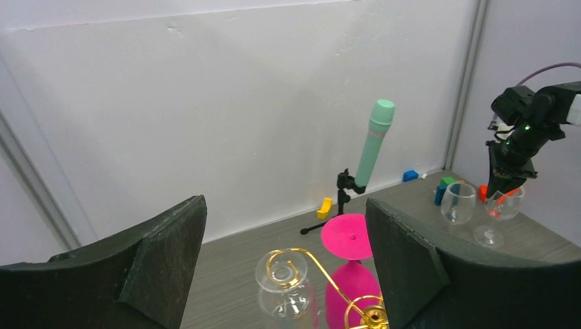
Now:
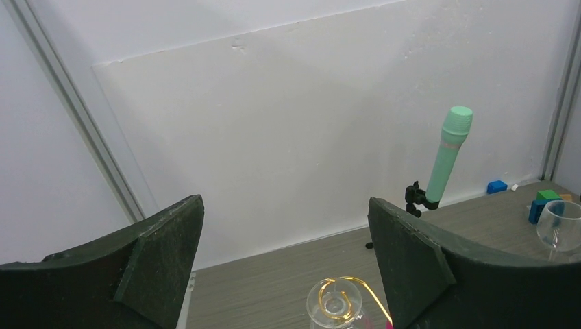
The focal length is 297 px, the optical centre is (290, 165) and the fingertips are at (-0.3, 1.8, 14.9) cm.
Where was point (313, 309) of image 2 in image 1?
[262, 279]
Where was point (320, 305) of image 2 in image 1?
[269, 274]
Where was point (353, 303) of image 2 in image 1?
[299, 270]
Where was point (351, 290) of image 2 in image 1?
[297, 259]
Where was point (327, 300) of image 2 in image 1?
[275, 269]
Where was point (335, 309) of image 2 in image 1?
[282, 277]
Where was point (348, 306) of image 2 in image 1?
[294, 273]
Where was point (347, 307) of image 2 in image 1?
[294, 274]
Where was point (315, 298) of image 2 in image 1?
[263, 269]
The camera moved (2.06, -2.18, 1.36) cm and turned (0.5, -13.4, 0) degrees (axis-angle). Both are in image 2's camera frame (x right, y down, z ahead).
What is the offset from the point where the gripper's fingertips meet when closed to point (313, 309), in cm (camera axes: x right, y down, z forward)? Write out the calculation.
Match in image 1: (262, 279)
Lens distortion: small
Without the rotation = (262, 279) rotated by (-0.5, 13.4, 0) degrees = (332, 283)
Disparity in y = 283 - 309 = -26 px
Pixels from centre = 283 - 165 = 118 px
Depth = (focal length * move down - pixels from centre * move ahead) / disparity = (297 * (-2.18) - 118 * 1.36) / (-26) = (-647.46 - 160.48) / (-26) = -807.94 / (-26) = 31.1 cm
Right of the camera = (x - centre x) * depth / focal length = (313 - 290) * 31.1 / 297 = 2.4 cm
Down from the camera = (y - centre y) * depth / focal length = (309 - 165) * 31.1 / 297 = 15.1 cm
Offset = (right, down, depth) - fingertips = (2.4, 15.1, 31.1) - (-0.3, 1.8, 14.9) = (2.7, 13.3, 16.2) cm
Between the fingers? no
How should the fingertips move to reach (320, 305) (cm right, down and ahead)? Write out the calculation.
Match in image 1: (269, 274)
Lens distortion: small
Without the rotation = (269, 274) rotated by (-0.5, 13.4, 0) degrees = (339, 278)
Disparity in y = 278 - 305 = -27 px
Pixels from centre = 278 - 165 = 113 px
Depth = (focal length * move down - pixels from centre * move ahead) / disparity = (297 * (-2.18) - 113 * 1.36) / (-27) = (-647.46 - 153.68) / (-27) = -801.14 / (-27) = 29.7 cm
Right of the camera = (x - centre x) * depth / focal length = (320 - 290) * 29.7 / 297 = 3.0 cm
Down from the camera = (y - centre y) * depth / focal length = (305 - 165) * 29.7 / 297 = 14.0 cm
Offset = (right, down, depth) - fingertips = (3.0, 14.0, 29.7) - (-0.3, 1.8, 14.9) = (3.3, 12.2, 14.8) cm
Between the fingers? no
